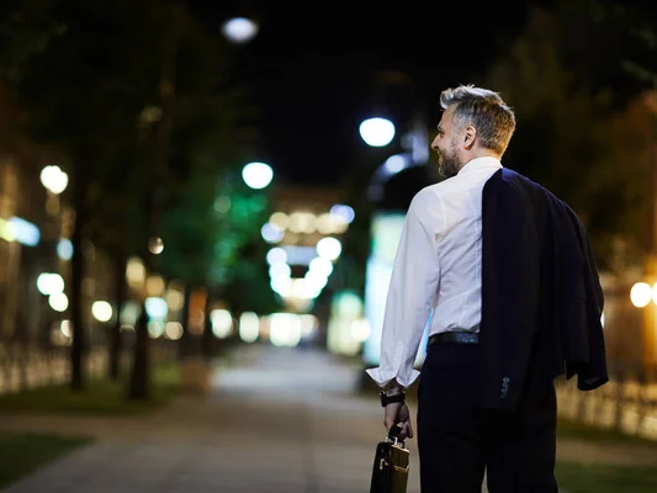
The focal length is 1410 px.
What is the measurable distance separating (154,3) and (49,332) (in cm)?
2303

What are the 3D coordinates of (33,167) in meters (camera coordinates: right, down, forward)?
(-14.54, -3.92, 69.36)

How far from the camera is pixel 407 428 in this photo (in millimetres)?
4778

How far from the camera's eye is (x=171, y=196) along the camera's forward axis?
103ft

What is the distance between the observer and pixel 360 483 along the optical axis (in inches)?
445

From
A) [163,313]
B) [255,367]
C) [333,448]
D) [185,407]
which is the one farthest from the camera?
[163,313]

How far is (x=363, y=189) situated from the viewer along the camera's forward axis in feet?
192

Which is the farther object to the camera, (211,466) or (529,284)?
(211,466)

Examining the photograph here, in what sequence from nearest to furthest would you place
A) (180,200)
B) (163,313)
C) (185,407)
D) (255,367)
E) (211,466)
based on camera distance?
(211,466) < (185,407) < (180,200) < (255,367) < (163,313)

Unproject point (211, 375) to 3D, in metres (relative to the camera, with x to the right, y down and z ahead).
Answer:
(-2.49, 2.74, 29.92)

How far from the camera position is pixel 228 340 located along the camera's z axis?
254 feet

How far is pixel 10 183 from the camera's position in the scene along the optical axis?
204ft

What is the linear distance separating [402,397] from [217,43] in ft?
83.4

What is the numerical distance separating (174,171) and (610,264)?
13004mm

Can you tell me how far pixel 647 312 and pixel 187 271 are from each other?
12.8 meters

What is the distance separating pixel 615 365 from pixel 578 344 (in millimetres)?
17909

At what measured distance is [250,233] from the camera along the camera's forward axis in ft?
145

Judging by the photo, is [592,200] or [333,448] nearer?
[333,448]

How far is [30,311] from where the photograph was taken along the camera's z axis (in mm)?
71730

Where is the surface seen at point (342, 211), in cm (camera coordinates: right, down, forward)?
(66, -170, 6819)

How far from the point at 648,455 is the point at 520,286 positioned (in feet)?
41.0

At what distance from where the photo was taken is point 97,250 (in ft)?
97.5

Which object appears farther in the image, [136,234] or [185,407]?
[136,234]
